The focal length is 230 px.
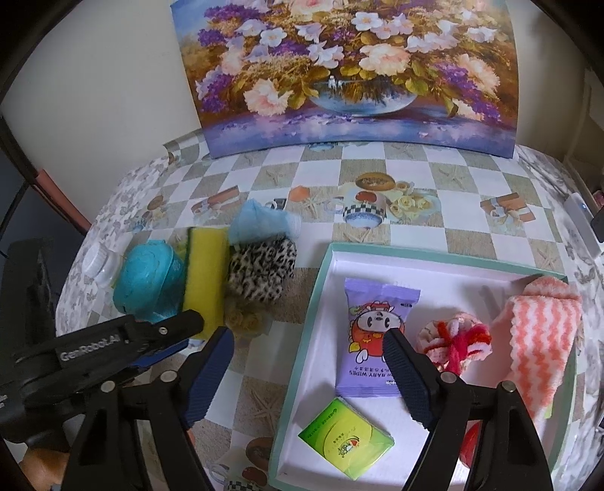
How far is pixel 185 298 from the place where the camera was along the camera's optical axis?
0.613 feet

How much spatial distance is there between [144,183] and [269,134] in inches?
15.27

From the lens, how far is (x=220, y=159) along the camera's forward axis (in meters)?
0.414

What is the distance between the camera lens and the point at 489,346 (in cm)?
12.5

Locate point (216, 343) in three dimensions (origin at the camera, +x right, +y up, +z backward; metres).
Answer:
(-0.038, -0.033, -0.090)

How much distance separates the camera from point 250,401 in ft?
0.627

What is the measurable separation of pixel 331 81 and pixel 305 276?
0.978 ft

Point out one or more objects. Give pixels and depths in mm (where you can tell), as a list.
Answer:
- green tissue pack (347, 442): 137 mm
- coral striped fuzzy cloth (540, 340)
- purple wipes packet (377, 332): 162 mm
- white tray (415, 261): 205 mm
- teal plastic box (147, 283): 179 mm
- flower painting (339, 75): 262 mm

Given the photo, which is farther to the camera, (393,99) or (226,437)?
(393,99)

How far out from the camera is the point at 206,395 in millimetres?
73

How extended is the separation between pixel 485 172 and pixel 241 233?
0.352 metres

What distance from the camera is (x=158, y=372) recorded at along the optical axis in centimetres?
22.2

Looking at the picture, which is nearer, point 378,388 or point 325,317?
point 378,388

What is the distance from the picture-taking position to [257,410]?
186mm

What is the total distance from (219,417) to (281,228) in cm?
20.4

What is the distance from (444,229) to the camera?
0.230 m

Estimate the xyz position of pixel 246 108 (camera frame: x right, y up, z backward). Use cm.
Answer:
(-10.5, 27.7, -33.0)

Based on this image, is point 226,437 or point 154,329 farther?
point 226,437
